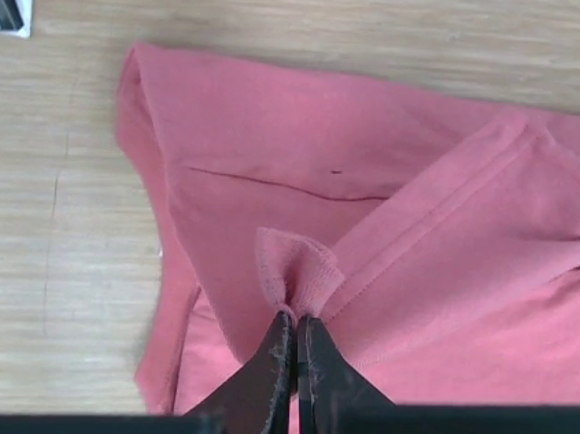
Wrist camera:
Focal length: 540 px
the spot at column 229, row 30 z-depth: 32.5 centimeters.
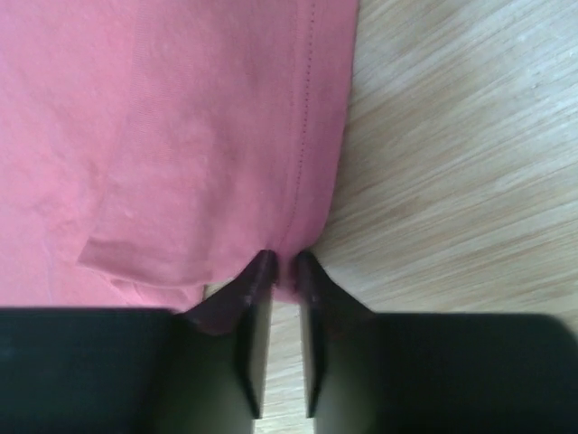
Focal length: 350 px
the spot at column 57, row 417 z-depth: 2.8 centimeters.
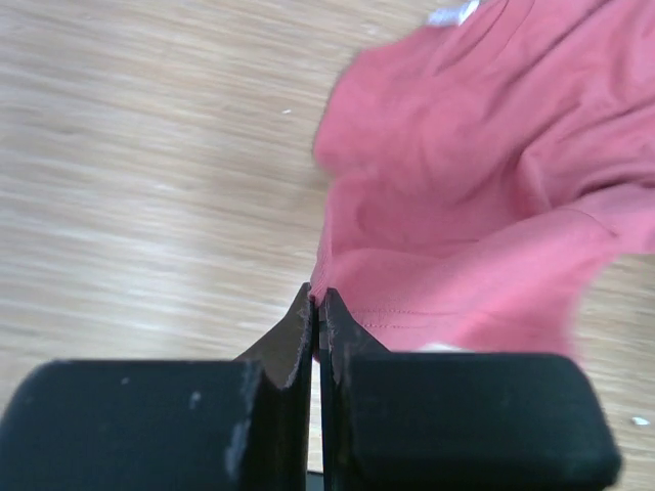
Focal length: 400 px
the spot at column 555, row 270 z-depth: 32.9 centimeters.
